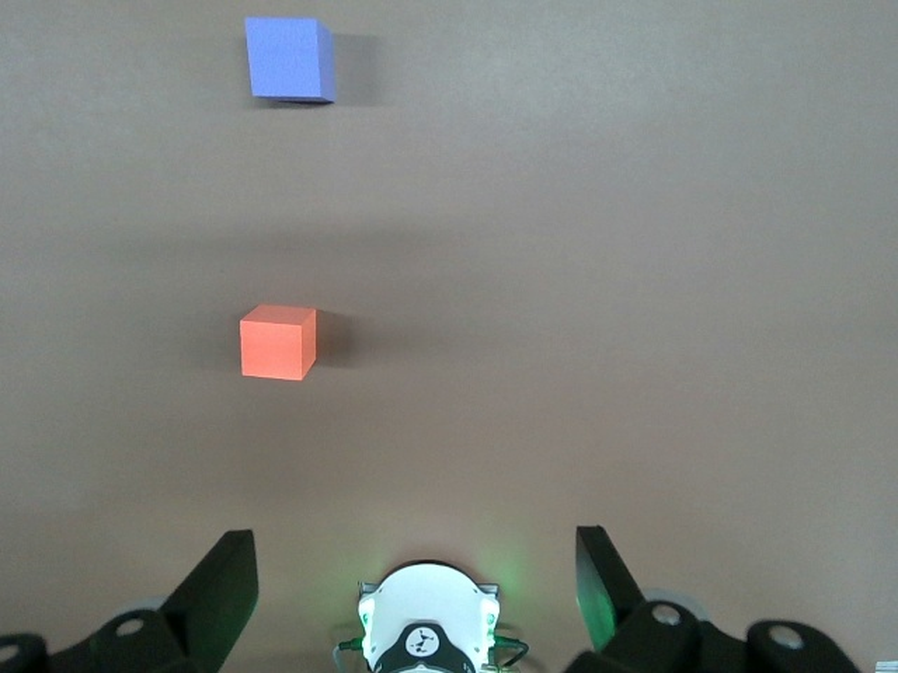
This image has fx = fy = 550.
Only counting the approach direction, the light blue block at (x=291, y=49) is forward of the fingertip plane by 32.3 cm.
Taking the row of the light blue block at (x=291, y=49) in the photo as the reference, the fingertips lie below it.
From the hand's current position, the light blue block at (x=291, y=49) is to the left.
